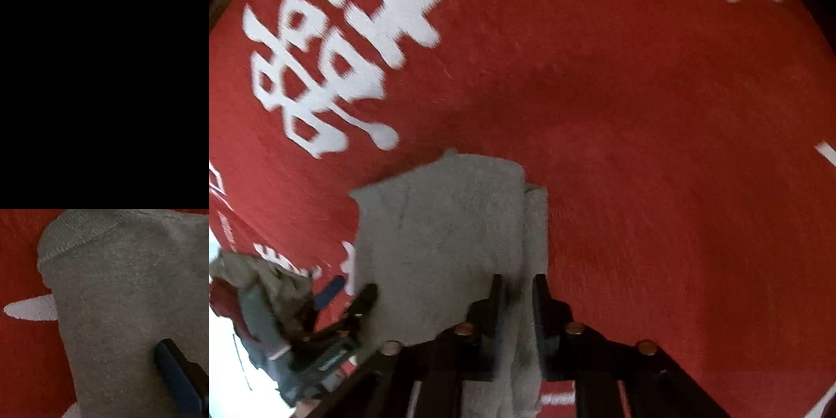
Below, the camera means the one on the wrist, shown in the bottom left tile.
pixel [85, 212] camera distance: 14.4 cm
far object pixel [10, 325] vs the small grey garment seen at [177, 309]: pixel [10, 325]
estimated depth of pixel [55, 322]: 17.0 cm
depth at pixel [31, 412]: 14.4 cm
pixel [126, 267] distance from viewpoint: 13.9 cm
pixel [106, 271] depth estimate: 13.9 cm
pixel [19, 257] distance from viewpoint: 17.1 cm
